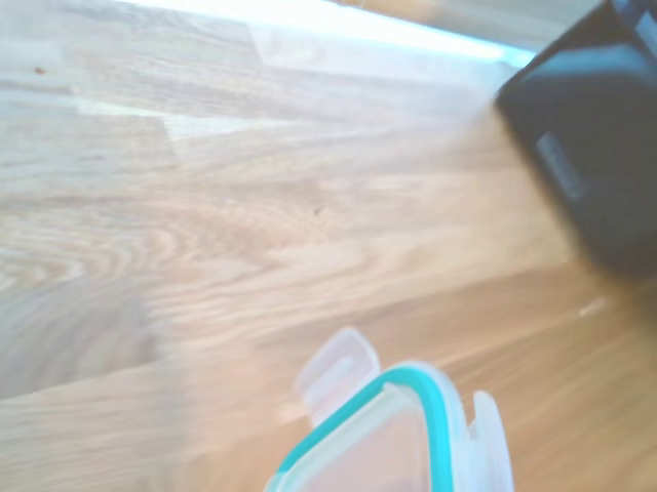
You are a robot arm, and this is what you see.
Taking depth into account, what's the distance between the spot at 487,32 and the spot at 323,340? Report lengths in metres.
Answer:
Best guess: 0.497 metres.
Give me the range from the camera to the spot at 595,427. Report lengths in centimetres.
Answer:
I'd say 46.5 centimetres.
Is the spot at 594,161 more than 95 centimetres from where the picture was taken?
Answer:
no
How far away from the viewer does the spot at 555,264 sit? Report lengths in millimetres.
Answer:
Its depth is about 548 millimetres.
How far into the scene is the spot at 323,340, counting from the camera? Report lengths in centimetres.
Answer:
About 37.1 centimetres.
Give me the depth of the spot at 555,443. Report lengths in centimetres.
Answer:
Roughly 43.4 centimetres from the viewpoint.
